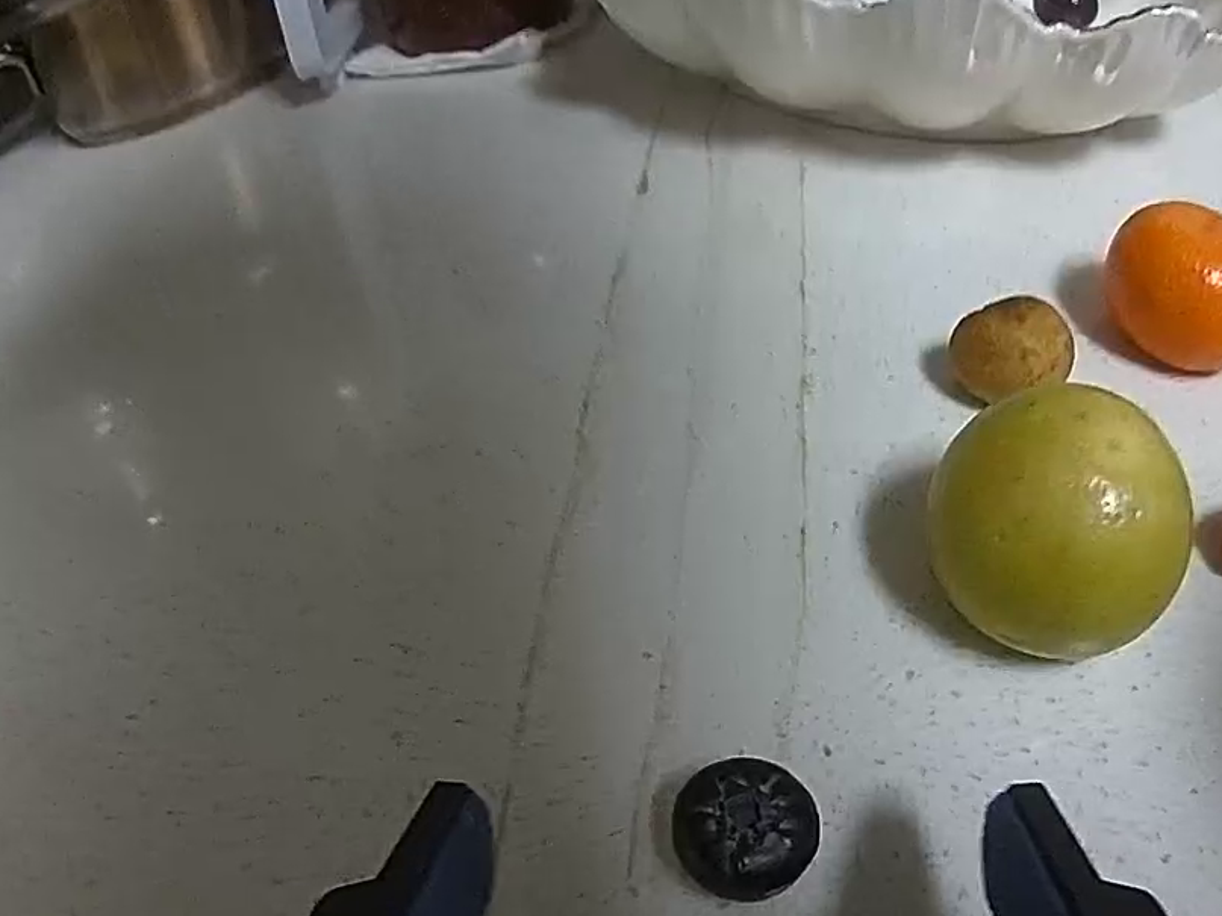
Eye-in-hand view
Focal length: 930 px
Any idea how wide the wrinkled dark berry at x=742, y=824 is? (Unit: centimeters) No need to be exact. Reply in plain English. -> Measured across, the wrinkled dark berry at x=742, y=824 comes to 2 cm.
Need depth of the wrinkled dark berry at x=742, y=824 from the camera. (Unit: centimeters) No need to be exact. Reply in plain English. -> The wrinkled dark berry at x=742, y=824 sits 14 cm from the camera.
